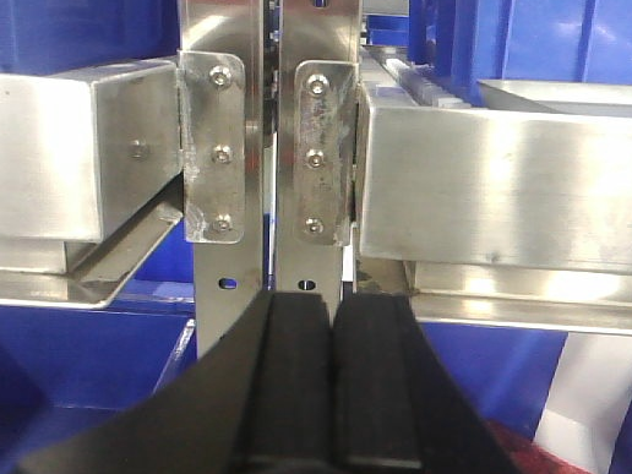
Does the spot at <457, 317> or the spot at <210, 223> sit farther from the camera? the spot at <210, 223>
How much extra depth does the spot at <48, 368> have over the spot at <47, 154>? roughly 69.6cm
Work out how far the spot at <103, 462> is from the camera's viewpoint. roughly 6.4cm
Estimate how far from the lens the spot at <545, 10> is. roughly 46.5cm
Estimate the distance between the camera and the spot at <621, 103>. roughly 46.7cm
